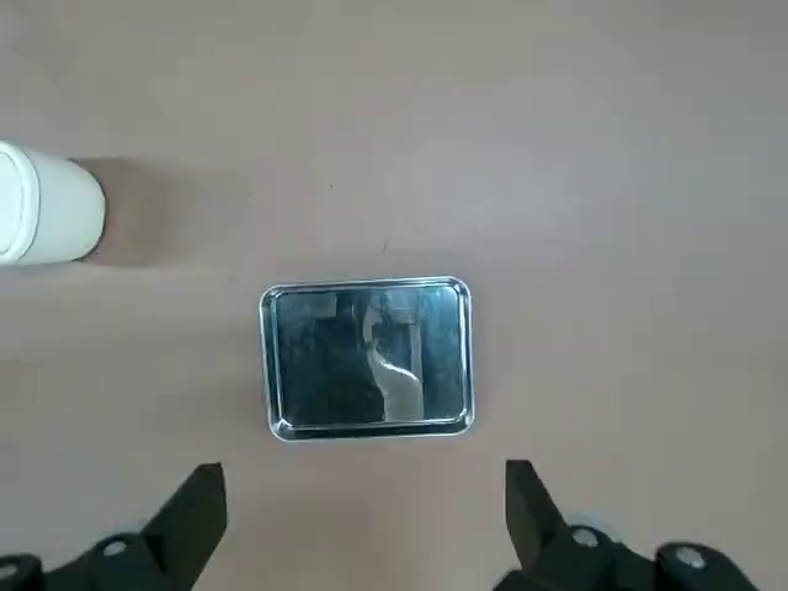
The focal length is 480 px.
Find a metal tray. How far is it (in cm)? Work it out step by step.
Location: (367, 357)
Endpoints: (264, 362), (471, 354)
Span in pixels = √((471 − 264)² + (362 − 354)²) = 207 px
Real span ≈ 26.8 cm
Distance = focal length × real span ÷ span in pixels = 480 × 26.8 ÷ 207 = 62.1 cm
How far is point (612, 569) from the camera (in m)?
0.089
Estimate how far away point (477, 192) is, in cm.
59.9
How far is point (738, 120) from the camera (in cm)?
58.2
